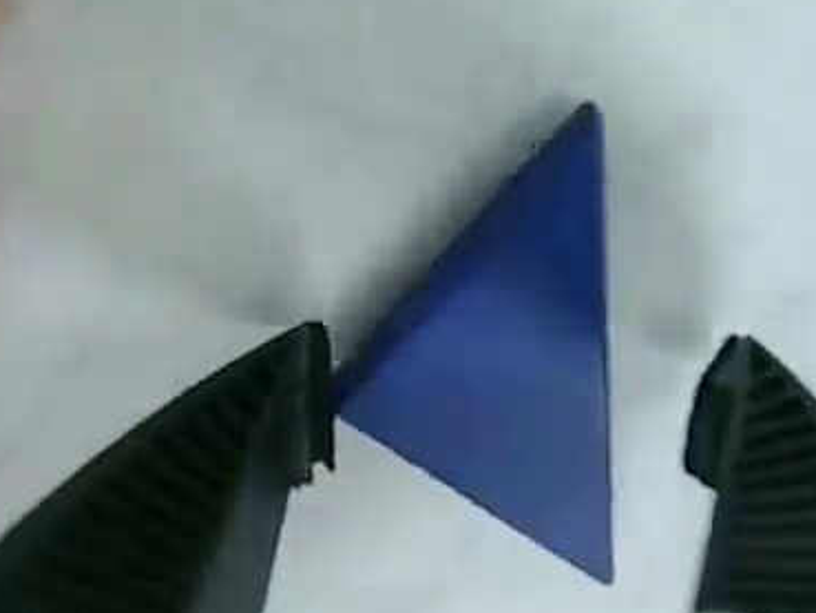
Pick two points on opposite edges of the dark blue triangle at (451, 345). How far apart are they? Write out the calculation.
Real span ≈ 2.8 cm
Edge pixels: (362, 348), (603, 342)
Apparent span = sqrt((603 - 362)^2 + (348 - 342)^2) = 241 px
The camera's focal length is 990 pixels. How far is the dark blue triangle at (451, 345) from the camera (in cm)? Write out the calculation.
Depth = focal length * real span / apparent span = 990 * 2.8 / 241 = 11.5 cm
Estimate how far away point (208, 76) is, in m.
0.111
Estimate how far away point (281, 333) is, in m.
0.118
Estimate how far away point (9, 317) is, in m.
0.126
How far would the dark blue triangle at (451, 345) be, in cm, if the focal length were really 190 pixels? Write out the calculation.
Depth = focal length * real span / apparent span = 190 * 2.8 / 241 = 2.2 cm
